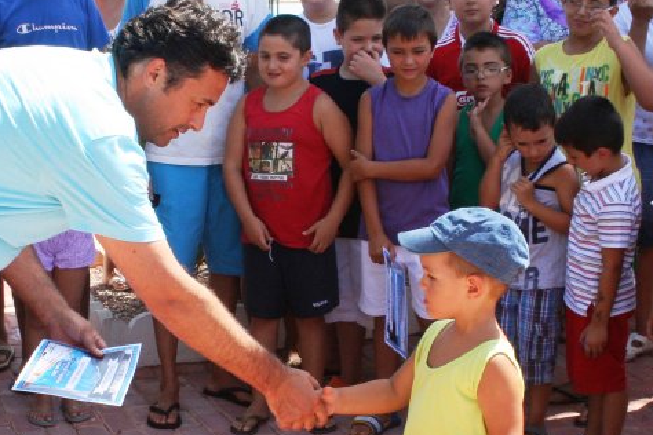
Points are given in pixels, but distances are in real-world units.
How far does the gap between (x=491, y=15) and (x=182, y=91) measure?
3.83 m

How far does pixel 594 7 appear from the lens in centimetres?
606

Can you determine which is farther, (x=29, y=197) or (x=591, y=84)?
(x=591, y=84)

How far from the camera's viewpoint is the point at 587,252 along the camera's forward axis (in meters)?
5.31

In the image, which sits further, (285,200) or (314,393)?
(285,200)

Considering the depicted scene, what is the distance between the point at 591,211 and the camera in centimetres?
528

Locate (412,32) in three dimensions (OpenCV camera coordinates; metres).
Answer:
(0.38, -0.82, 5.80)

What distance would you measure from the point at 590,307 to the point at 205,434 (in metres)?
1.83

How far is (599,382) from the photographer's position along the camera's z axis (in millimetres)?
5391

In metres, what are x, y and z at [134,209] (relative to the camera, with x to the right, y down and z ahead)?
(-0.45, -0.02, 2.99)

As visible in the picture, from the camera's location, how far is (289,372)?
3383 mm

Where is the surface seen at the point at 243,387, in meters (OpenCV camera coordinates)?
(-0.42, 0.86, 6.40)

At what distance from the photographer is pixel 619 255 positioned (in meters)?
5.25

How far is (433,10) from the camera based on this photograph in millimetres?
6832

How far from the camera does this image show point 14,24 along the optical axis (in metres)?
6.26

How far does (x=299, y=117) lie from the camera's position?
5.93 m

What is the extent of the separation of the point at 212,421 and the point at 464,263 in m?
2.99

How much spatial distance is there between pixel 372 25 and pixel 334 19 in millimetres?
744

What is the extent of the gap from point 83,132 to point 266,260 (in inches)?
123

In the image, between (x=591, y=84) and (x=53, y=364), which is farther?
(x=591, y=84)

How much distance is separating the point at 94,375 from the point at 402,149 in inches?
111
